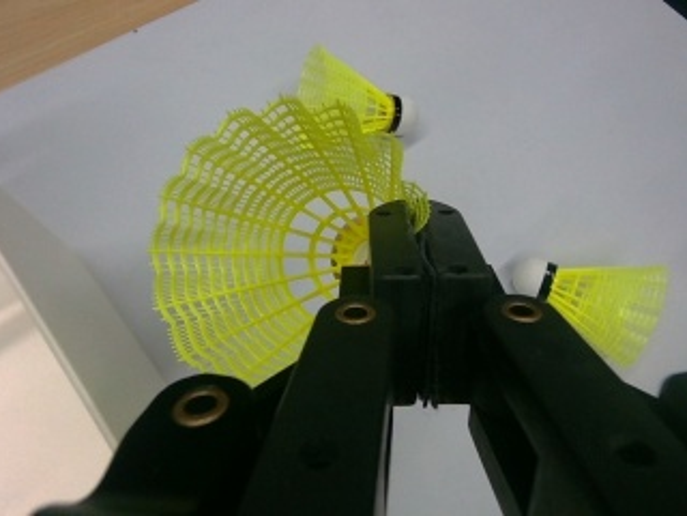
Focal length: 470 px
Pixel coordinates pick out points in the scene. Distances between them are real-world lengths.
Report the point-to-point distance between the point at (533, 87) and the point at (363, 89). 15.3 centimetres.
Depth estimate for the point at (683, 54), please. 38.5 centimetres.
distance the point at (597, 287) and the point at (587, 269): 1.2 centimetres.
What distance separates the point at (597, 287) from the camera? 26.8 centimetres.
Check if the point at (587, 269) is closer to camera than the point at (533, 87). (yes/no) Yes.
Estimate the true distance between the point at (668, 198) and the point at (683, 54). 15.3 centimetres.
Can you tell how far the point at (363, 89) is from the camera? 29.8 centimetres.
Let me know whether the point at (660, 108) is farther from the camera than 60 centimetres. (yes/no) No.
